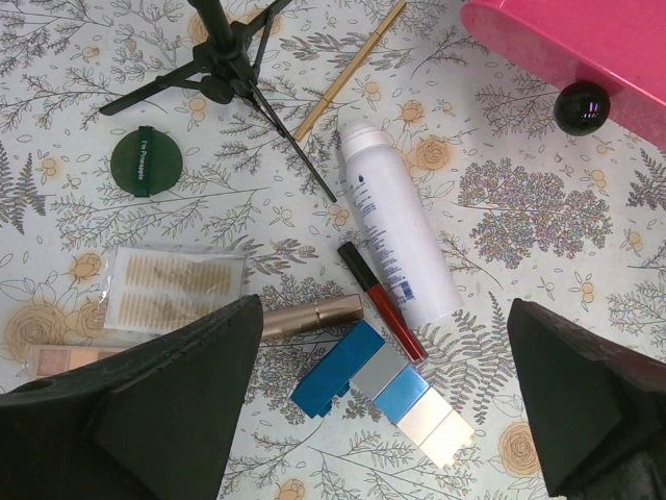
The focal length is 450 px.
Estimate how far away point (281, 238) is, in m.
0.342
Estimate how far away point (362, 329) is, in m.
0.274
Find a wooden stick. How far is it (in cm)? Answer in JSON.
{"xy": [373, 41], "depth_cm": 37.0}
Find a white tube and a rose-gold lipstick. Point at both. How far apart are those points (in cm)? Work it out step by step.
White tube: pixel (415, 273), depth ≈ 30.5 cm
Rose-gold lipstick: pixel (336, 311), depth ≈ 31.8 cm
Gap in the image plane ≈ 6.2 cm
Depth gap = 31.8 − 30.5 = 1.3 cm
Distance = √(gap in the image plane² + depth gap²) = √(6.2² + 1.3²) = 6.3 cm
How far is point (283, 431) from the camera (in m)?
0.321
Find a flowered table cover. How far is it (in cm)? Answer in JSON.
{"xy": [579, 228], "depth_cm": 36.7}
